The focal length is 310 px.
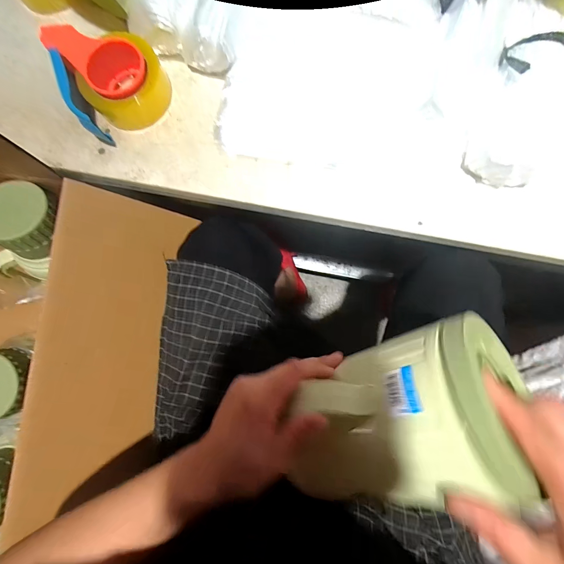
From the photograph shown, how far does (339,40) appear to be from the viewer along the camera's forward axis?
0.418 m

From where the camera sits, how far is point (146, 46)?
1.334ft

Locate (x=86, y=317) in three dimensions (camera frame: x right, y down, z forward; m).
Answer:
(-0.253, 0.046, 0.405)

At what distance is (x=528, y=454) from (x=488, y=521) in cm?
5.1

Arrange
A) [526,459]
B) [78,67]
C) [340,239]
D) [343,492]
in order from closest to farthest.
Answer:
[526,459], [343,492], [78,67], [340,239]

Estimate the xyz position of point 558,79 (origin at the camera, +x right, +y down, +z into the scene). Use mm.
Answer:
(339, -249, 384)

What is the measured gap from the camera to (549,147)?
0.408 m

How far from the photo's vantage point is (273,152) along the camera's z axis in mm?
443

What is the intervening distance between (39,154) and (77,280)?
209mm

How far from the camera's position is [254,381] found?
0.896ft

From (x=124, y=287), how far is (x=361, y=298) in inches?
29.47

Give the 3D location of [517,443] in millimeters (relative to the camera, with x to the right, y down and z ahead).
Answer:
(144, 99, 192)

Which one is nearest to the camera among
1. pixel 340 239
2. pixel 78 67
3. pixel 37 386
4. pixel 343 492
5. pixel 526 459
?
pixel 526 459

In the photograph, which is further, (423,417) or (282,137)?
(282,137)

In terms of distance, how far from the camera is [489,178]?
406mm

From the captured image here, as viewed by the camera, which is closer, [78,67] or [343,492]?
[343,492]

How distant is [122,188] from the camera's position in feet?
1.456

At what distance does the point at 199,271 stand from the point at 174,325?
77mm

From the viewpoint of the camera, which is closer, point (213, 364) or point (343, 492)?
point (343, 492)

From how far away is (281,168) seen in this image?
0.441 metres

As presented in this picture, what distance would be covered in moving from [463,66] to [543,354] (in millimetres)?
474

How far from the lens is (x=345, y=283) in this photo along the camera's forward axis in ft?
3.375

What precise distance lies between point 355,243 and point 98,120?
2.135ft
